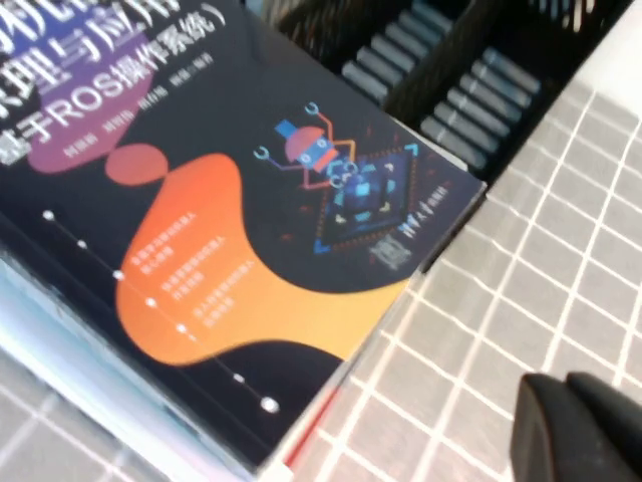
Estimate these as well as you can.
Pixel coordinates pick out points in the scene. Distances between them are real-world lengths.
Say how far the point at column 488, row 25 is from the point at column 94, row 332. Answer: 42.8 centimeters
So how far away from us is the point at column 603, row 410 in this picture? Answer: 9.8 centimeters
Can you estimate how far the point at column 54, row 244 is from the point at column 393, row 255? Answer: 13.9 centimeters
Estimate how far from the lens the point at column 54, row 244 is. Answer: 23.7 centimeters
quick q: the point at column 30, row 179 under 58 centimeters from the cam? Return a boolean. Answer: true
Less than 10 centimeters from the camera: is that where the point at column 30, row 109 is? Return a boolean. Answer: false
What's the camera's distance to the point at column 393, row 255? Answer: 27.0 centimeters
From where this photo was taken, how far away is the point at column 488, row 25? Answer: 51.9 centimeters
